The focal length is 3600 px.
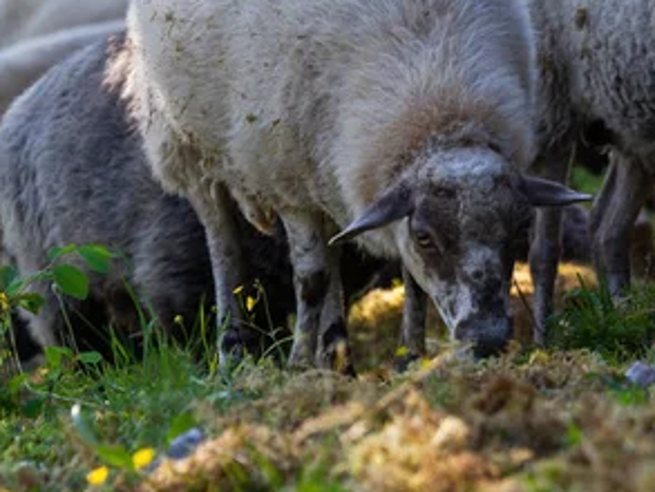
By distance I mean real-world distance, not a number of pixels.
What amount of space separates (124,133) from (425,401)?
6975 millimetres

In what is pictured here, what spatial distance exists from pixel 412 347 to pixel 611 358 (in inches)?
57.5

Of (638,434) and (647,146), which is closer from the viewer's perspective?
(638,434)

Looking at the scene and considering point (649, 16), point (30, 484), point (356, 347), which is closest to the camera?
point (30, 484)

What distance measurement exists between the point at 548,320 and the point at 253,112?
46.6 inches

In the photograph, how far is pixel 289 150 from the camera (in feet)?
34.4

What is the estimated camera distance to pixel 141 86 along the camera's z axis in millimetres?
12243

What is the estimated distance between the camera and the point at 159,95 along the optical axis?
456 inches

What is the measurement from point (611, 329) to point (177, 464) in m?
3.40

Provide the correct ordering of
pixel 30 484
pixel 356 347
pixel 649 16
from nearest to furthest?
pixel 30 484 → pixel 649 16 → pixel 356 347

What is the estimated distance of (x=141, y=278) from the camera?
1356 centimetres

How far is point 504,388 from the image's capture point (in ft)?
23.5

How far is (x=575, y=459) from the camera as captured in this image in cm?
637

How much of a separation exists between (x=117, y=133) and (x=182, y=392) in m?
5.77

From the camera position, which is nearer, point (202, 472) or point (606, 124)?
point (202, 472)

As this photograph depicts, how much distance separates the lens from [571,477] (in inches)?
242

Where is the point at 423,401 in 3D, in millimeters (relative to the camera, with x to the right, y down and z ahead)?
(185, 299, 6924)

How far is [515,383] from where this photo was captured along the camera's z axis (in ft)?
23.5

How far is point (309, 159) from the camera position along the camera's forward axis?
34.3 ft

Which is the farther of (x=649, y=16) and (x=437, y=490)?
(x=649, y=16)

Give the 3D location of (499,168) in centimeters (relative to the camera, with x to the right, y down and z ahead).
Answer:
(45, -20, 948)

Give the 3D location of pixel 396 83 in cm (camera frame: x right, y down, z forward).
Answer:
(19, -44, 983)

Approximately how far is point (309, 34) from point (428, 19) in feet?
1.18
